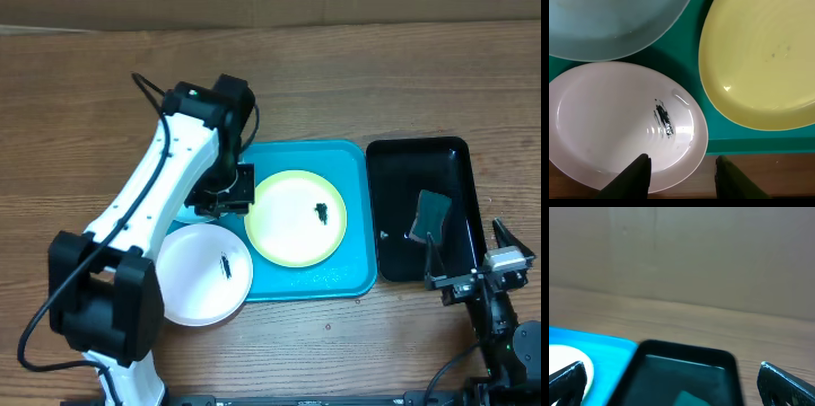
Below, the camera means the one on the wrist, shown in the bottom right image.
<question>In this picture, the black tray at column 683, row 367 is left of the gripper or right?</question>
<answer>right</answer>
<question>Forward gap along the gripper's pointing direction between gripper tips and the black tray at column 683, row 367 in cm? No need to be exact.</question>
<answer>20 cm</answer>
